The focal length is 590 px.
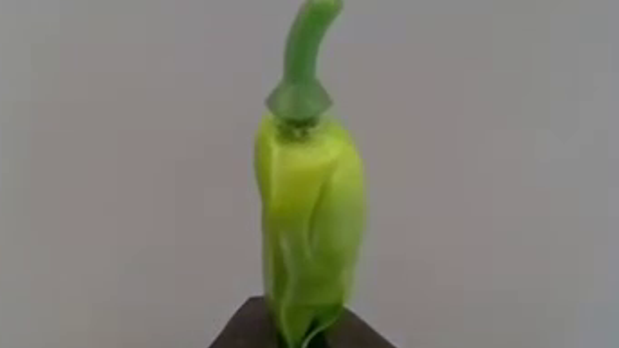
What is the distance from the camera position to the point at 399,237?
250 mm

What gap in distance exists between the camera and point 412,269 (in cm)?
24.9

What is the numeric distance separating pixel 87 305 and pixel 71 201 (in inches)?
1.85

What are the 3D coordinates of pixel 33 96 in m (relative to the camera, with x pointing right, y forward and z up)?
(-0.124, 0.252, 0.035)

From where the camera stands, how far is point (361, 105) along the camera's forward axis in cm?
25.5

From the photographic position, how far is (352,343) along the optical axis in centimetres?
8.1

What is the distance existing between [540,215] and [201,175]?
5.56 inches

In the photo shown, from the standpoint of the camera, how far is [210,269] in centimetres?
24.7

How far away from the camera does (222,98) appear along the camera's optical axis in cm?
25.4

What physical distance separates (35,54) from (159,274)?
0.114 metres

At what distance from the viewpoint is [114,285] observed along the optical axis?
0.246 m

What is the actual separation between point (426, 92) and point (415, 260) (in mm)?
70

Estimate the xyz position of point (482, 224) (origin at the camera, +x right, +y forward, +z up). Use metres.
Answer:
(0.070, 0.252, -0.022)

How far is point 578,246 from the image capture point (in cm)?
25.2

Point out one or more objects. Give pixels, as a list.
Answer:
- green pepper [309,206]
